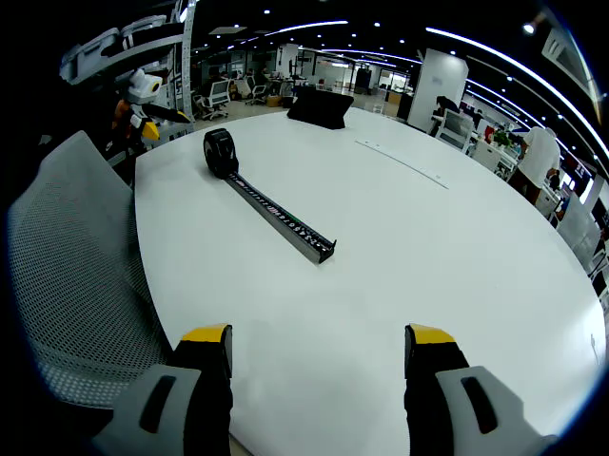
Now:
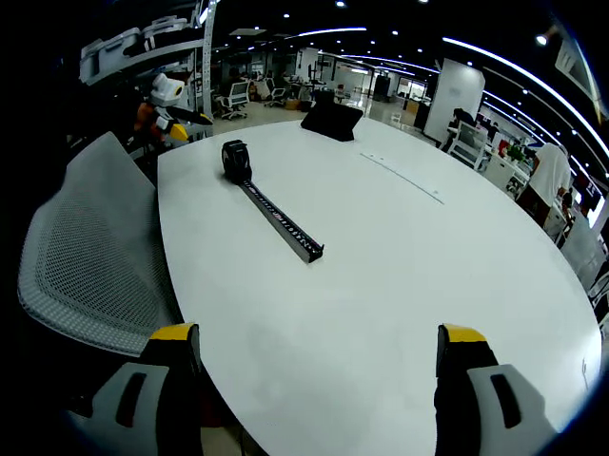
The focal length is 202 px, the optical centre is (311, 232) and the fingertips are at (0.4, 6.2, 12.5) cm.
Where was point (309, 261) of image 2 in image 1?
[319, 261]
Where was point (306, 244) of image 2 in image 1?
[314, 241]
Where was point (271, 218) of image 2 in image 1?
[265, 214]
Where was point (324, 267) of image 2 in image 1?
[337, 266]
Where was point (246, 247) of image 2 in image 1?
[239, 249]
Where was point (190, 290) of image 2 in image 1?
[174, 298]
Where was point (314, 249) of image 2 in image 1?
[324, 246]
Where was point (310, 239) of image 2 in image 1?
[318, 235]
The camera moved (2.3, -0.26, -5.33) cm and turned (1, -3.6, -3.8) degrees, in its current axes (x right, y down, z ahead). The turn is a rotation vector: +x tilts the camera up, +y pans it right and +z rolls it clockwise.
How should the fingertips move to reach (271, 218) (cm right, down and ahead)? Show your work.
Same point in image 1: (265, 214)
Lens distortion: small
Without the rotation = (265, 214) rotated by (-1, 3.6, 3.8) degrees = (279, 215)
Disparity in x = 279 - 271 = 8 px, too small to triangulate
Depth ≈ 33.2 cm
Right of the camera = (x - centre x) · depth / focal length = (271 - 311) · 33.2 / 202 = -6.6 cm
Down from the camera = (y - centre y) · depth / focal length = (218 - 232) · 33.2 / 202 = -2.3 cm
From the fingertips = (right, down, depth) - fingertips = (-6.6, -2.3, 33.2) - (0.4, 6.2, 12.5) = (-7.0, -8.5, 20.7) cm
Between the fingers? no
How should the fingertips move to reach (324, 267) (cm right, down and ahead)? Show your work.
Same point in image 1: (337, 266)
Lens distortion: small
Without the rotation = (337, 266) rotated by (-1, 3.6, 3.8) degrees = (348, 272)
Disparity in x = 348 - 324 = 24 px
Pixels from centre = 348 - 311 = 37 px
Depth = (focal length · move right - pixels from centre · move ahead) / disparity = (202 · 2.3 - 37 · (-5.33)) / 24 = (464.6 - (-197.21)) / 24 = 661.81 / 24 = 27.6 cm
Right of the camera = (x - centre x) · depth / focal length = (324 - 311) · 27.6 / 202 = 1.8 cm
Down from the camera = (y - centre y) · depth / focal length = (267 - 232) · 27.6 / 202 = 4.8 cm
From the fingertips = (right, down, depth) - fingertips = (1.8, 4.8, 27.6) - (0.4, 6.2, 12.5) = (1.4, -1.4, 15.1) cm
Between the fingers? no
